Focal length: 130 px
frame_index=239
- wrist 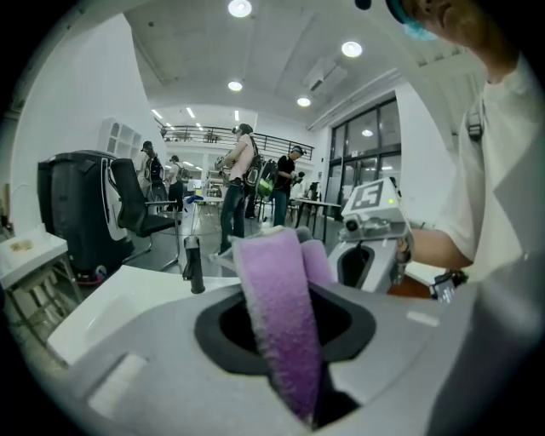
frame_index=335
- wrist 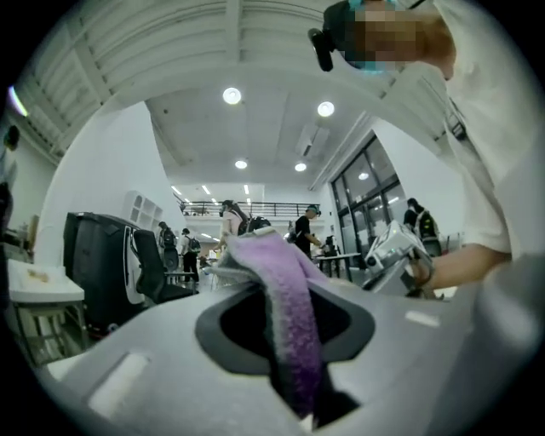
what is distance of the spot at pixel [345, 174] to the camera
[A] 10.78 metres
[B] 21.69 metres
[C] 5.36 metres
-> C
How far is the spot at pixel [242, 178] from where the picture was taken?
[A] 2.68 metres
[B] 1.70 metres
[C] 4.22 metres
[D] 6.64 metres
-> D
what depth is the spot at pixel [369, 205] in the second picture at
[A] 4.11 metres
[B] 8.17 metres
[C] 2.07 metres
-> A
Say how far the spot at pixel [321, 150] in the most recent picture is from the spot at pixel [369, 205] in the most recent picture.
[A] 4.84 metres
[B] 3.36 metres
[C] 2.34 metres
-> B
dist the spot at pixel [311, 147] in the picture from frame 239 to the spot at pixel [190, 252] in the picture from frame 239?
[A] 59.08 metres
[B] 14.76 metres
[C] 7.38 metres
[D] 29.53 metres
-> C
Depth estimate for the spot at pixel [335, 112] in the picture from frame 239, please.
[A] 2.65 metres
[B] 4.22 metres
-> B
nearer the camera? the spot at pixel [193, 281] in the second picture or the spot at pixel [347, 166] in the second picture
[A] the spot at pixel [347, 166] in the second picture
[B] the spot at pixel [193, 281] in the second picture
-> B
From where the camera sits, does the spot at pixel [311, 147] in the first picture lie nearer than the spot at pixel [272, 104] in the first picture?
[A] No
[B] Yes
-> A
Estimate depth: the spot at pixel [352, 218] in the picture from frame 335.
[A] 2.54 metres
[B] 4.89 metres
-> B
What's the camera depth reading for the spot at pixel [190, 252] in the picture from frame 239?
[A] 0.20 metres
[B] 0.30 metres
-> B
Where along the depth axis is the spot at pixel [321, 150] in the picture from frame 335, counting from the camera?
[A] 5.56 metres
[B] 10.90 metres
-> A
